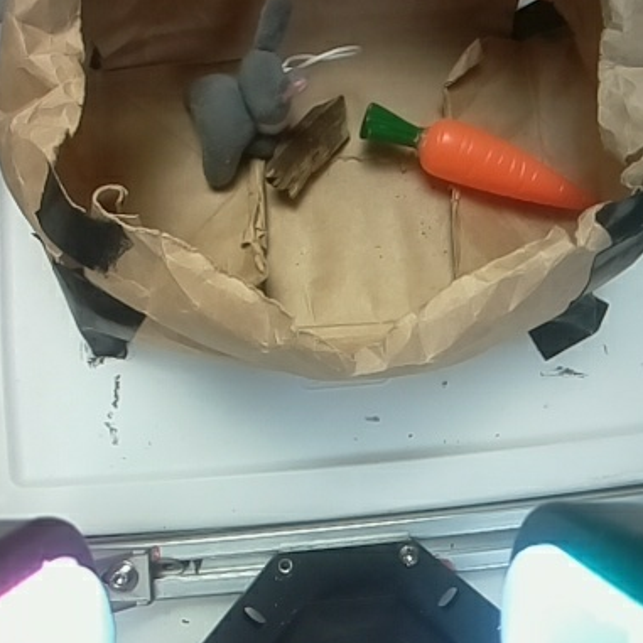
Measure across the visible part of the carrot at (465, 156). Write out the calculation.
True size ≈ 12.9 cm
Opposite edges: (363, 122), (590, 198)
Apparent size = √((590 - 363)² + (198 - 122)²) = 239 px
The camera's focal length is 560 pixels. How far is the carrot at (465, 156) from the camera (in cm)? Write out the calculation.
Distance from the camera = focal length × true size / apparent size = 560 × 12.9 / 239 = 30.2 cm
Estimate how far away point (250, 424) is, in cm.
31.5
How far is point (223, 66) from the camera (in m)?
0.331
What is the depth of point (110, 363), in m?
0.322
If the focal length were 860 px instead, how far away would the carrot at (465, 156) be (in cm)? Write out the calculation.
Distance from the camera = focal length × true size / apparent size = 860 × 12.9 / 239 = 46.4 cm
